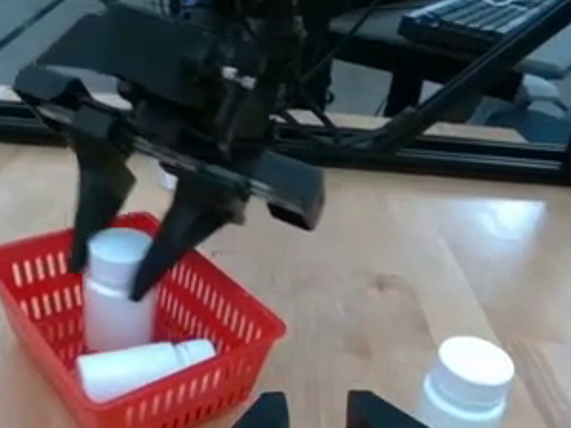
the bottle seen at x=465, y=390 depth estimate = 284 mm
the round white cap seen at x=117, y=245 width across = 29 mm
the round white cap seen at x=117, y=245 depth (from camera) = 336 mm
